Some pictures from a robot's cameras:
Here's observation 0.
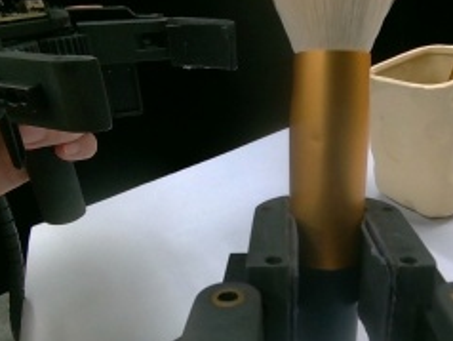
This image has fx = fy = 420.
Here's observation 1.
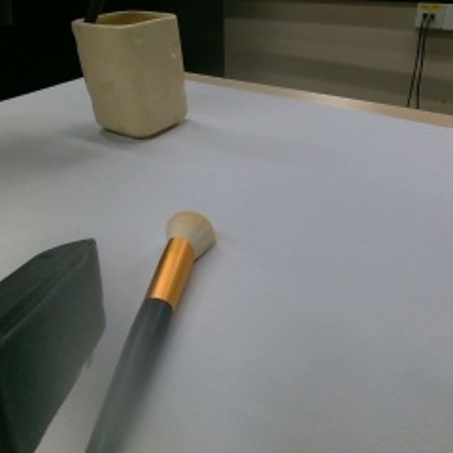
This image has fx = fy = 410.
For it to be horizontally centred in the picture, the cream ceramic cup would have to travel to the right.
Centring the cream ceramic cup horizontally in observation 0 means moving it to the left.
